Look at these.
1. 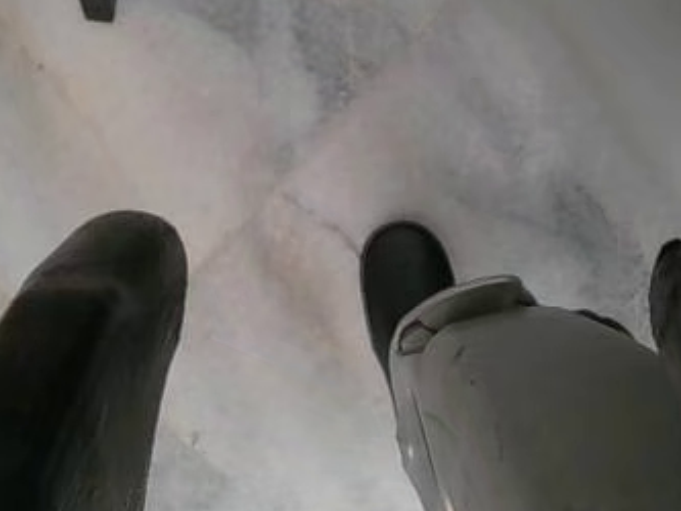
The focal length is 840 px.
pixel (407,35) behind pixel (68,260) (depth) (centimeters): 53
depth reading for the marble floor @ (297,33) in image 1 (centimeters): 61
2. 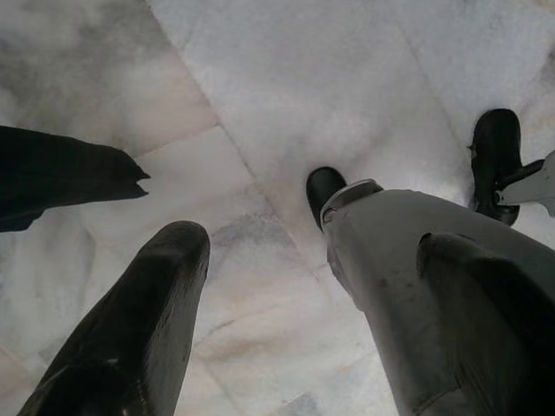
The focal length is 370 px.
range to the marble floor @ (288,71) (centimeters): 59
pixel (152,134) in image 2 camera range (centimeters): 62
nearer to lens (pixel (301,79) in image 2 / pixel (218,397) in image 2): pixel (301,79) in image 2
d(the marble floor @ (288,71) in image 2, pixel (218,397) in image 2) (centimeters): 61
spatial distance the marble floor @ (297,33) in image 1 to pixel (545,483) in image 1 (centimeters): 50
